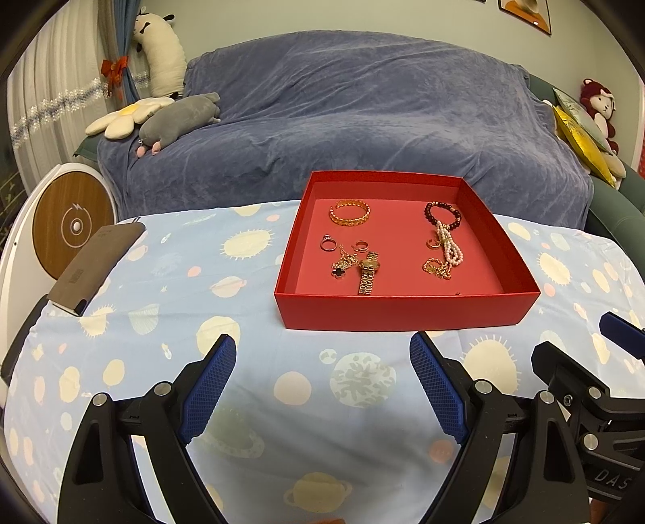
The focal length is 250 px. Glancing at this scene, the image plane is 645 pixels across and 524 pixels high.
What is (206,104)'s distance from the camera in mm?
898

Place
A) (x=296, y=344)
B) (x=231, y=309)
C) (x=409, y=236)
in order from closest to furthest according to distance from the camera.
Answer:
(x=296, y=344)
(x=231, y=309)
(x=409, y=236)

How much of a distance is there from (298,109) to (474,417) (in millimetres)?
1154

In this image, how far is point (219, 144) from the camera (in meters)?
0.734

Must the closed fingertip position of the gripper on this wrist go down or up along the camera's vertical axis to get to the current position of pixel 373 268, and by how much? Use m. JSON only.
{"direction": "up", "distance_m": 0.037}

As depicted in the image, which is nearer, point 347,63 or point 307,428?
point 307,428

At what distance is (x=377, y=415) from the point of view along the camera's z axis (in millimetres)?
160

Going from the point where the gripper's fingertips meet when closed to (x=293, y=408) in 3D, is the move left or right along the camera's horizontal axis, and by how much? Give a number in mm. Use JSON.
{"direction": "left", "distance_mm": 23}

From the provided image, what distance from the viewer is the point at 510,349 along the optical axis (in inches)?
7.15

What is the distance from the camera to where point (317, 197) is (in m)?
0.379

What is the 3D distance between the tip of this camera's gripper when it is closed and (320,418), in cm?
8.0

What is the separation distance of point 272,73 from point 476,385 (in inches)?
54.54

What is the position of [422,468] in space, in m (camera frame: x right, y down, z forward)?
(0.070, 0.139, 0.125)

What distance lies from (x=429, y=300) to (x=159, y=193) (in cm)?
101.1

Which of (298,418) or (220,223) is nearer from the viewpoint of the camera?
(298,418)

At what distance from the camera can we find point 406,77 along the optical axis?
2.744 ft

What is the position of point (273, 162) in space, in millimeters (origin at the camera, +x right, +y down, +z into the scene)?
(-160, -345, 732)

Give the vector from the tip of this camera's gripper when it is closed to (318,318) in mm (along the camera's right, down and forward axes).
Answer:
(-4, 4, 73)

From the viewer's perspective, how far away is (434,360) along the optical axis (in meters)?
0.084

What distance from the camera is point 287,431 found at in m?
0.154

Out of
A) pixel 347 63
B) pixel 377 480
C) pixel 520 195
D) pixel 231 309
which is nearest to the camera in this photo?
pixel 377 480

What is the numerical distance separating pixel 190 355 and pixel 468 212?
1.286 ft

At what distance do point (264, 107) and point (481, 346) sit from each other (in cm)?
121.5

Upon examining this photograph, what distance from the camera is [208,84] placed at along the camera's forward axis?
3.309 feet

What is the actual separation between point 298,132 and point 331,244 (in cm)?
60.9

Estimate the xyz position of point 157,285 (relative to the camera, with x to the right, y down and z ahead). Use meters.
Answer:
(-0.209, 0.019, 0.264)

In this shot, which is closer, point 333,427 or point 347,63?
point 333,427
